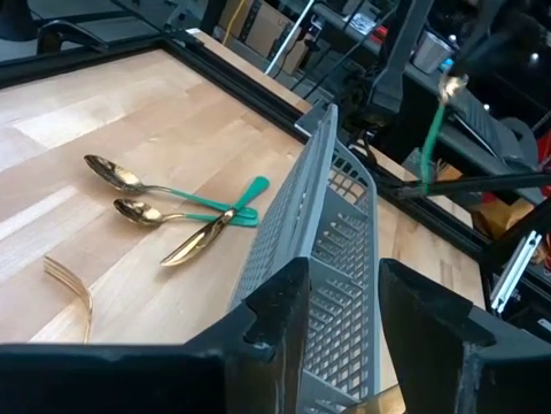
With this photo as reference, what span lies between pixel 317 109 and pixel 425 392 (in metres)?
0.73

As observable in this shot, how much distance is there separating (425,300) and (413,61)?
0.99 meters

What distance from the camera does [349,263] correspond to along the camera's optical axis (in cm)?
33.6

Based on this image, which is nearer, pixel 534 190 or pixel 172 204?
pixel 172 204

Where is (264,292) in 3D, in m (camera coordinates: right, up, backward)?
(-0.002, -0.018, -0.080)

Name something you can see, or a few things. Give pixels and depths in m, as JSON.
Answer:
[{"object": "fork", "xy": [74, 282], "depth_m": 0.323}, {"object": "end wall", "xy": [347, 182], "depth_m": 0.417}]

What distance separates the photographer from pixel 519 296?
0.68m

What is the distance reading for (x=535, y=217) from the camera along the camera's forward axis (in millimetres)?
599

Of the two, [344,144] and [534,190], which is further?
[534,190]

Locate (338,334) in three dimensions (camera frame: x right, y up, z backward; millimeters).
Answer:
(48, -97, -279)

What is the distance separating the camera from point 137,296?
340 mm

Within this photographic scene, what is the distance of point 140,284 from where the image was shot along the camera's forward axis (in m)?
0.35

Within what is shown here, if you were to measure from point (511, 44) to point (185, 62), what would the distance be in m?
0.53

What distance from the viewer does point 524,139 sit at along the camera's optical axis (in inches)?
56.35

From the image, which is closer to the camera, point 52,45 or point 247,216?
point 247,216

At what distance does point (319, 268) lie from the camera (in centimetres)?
30.5

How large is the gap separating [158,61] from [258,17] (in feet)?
9.25

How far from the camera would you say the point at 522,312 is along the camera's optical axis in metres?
0.68
